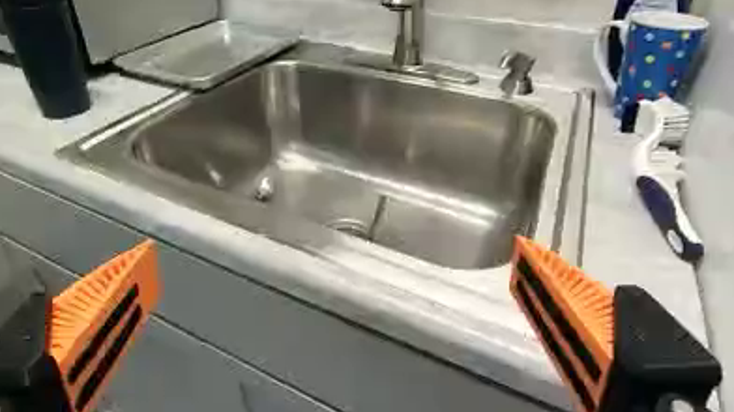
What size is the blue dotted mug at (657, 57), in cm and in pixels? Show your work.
Real size ≈ 11.8 cm
Edge pixels: (642, 11), (670, 97)
Size in pixels = √((670 - 642)² + (97 - 11)²) = 90 px
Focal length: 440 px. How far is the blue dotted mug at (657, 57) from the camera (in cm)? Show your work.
Depth = focal length × real size / size in pixels = 440 × 11.8 / 90 = 57.7 cm
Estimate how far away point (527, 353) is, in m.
0.328
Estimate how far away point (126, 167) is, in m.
0.550
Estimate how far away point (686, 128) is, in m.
0.547
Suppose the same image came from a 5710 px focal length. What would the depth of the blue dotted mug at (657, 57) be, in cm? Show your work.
Depth = focal length × real size / size in pixels = 5710 × 11.8 / 90 = 748.6 cm
